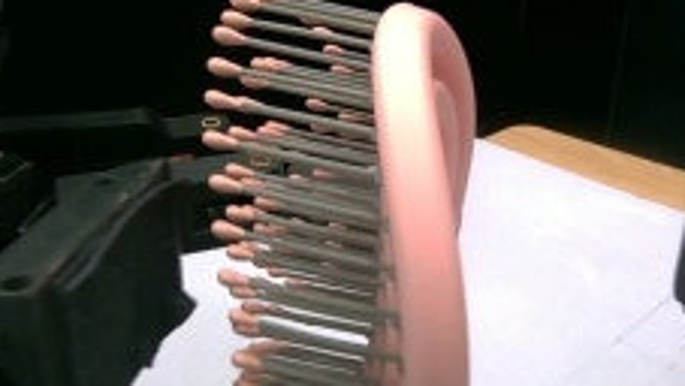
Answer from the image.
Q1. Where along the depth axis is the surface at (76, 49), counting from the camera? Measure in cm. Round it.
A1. 106 cm

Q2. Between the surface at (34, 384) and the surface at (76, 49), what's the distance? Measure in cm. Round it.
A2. 110 cm

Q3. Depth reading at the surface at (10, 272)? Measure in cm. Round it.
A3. 7 cm

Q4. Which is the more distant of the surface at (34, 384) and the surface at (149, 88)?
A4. The surface at (149, 88)

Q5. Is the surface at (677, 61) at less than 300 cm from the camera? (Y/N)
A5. Y

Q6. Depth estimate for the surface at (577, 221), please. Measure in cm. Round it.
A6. 46 cm

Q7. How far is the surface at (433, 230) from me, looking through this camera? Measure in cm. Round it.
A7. 7 cm

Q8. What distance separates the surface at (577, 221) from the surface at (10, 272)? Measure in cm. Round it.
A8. 44 cm

